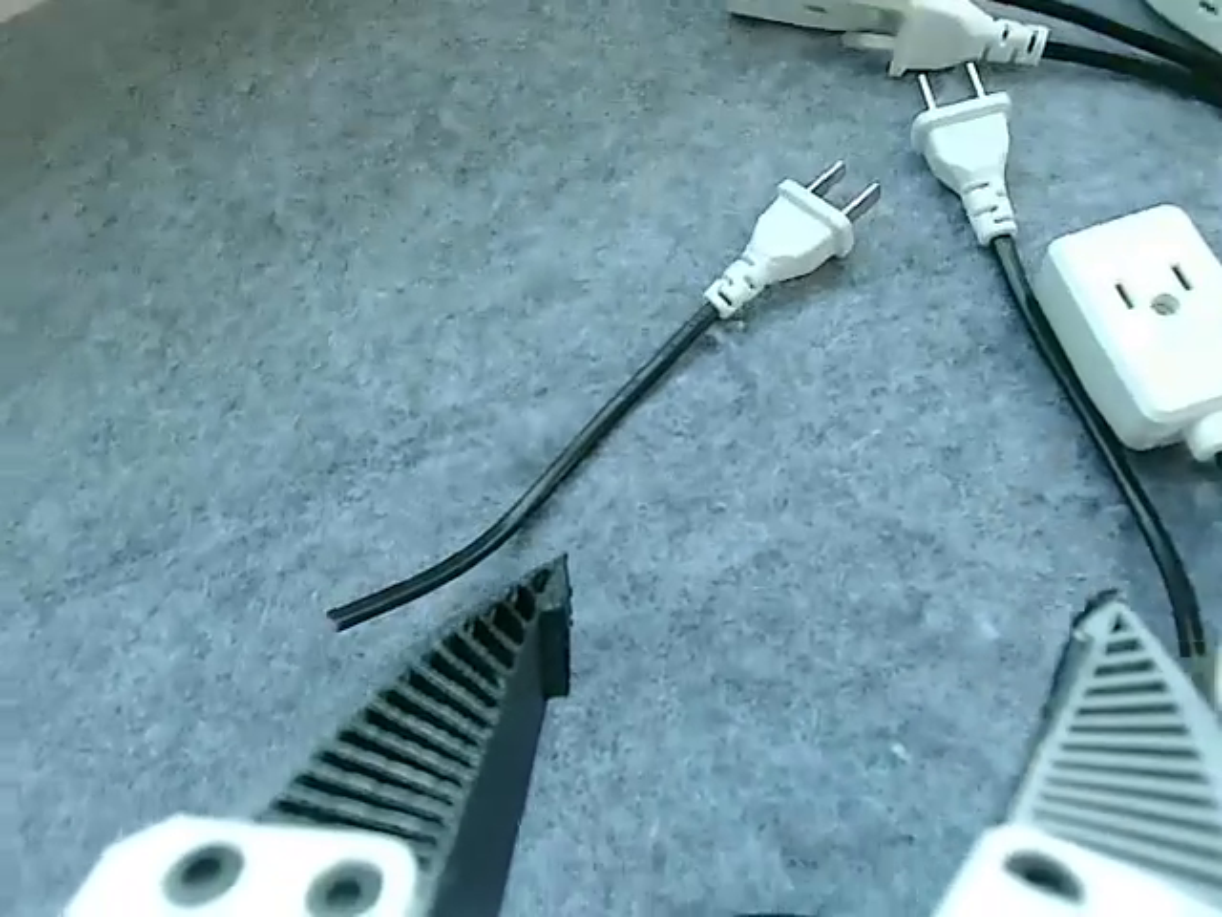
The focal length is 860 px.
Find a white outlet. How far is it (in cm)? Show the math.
Pixel: (1146, 318)
Endpoints: (1127, 214), (1127, 446)
Apparent span = 446 − 214 = 232 px
True span ≈ 5.1 cm
Depth = focal length × true span / apparent span = 860 × 5.1 / 232 = 18.9 cm
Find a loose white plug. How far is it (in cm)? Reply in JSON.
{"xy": [799, 226], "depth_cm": 21.8}
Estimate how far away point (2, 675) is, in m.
0.243
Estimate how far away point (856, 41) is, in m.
0.248
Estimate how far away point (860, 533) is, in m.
0.196
